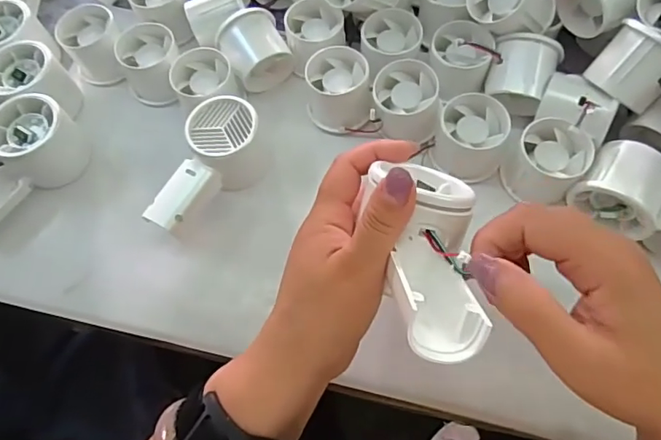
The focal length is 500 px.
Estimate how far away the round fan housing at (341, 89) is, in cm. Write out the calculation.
Endpoints: (337, 46), (337, 134)
Actual size ≈ 7.5 cm
Size in pixels = 134 - 46 = 88 px
Depth = focal length * actual size / size in pixels = 500 * 7.5 / 88 = 42.6 cm
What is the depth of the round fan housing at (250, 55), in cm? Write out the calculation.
Endpoints: (233, 13), (279, 84)
Actual size ≈ 7.5 cm
Size in pixels = sqrt((279 - 233)^2 + (84 - 13)^2) = 85 px
Depth = focal length * actual size / size in pixels = 500 * 7.5 / 85 = 44.1 cm
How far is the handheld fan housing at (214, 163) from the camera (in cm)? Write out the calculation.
Endpoints: (238, 97), (174, 232)
Actual size ≈ 11.6 cm
Size in pixels = sqrt((238 - 174)^2 + (232 - 97)^2) = 149 px
Depth = focal length * actual size / size in pixels = 500 * 11.6 / 149 = 38.9 cm
